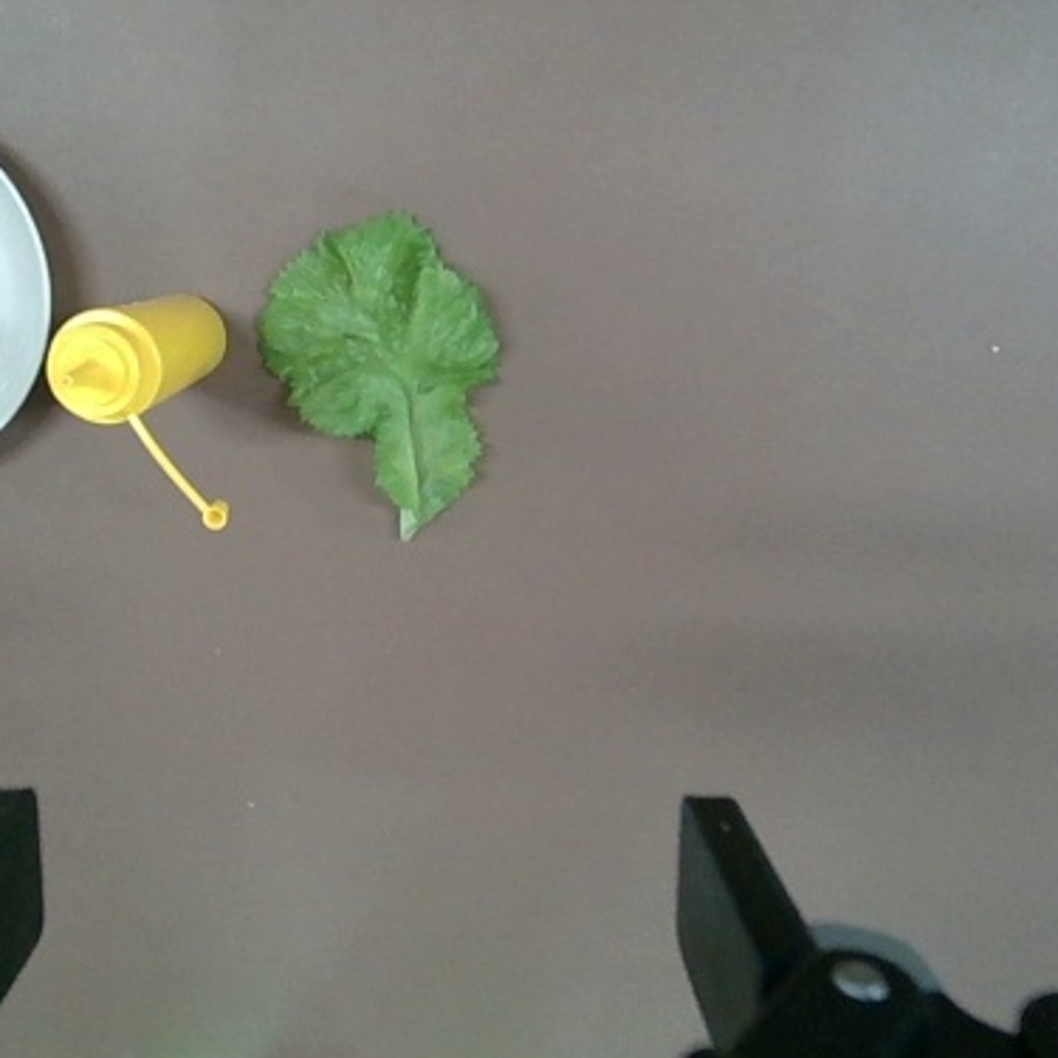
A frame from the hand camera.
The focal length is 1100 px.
Prompt: From the camera's view, the green lettuce leaf is on which side of the yellow squeeze bottle located at (131, 356): left or right?
Response: right

Prompt: If the yellow squeeze bottle located at (131, 356) and the green lettuce leaf swapped places, which way would the yellow squeeze bottle located at (131, 356) have to move across the image, right or left?
Response: right

